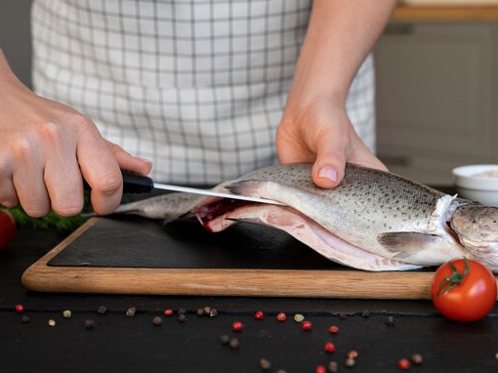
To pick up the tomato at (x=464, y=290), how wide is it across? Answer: About 2.0 in.
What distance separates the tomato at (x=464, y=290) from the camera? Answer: About 38.4 in.
